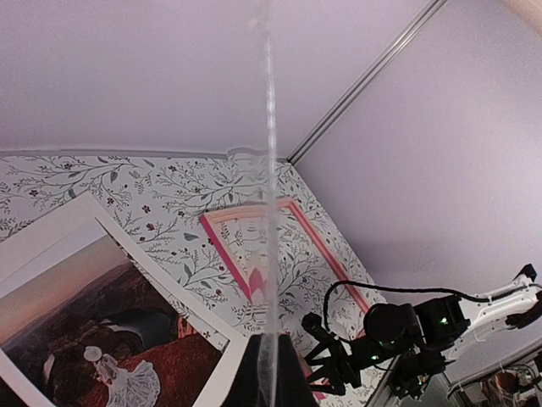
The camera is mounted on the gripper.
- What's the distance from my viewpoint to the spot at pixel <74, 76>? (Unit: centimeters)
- 36.8 centimeters.
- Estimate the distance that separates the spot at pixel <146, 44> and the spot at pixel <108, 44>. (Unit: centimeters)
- 6.5 centimeters.
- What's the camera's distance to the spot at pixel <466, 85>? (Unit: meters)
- 0.675 meters.
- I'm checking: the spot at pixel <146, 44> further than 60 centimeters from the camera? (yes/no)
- No.
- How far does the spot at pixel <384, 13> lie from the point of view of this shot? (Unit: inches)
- 25.0 inches.
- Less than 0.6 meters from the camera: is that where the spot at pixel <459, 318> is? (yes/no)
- Yes.
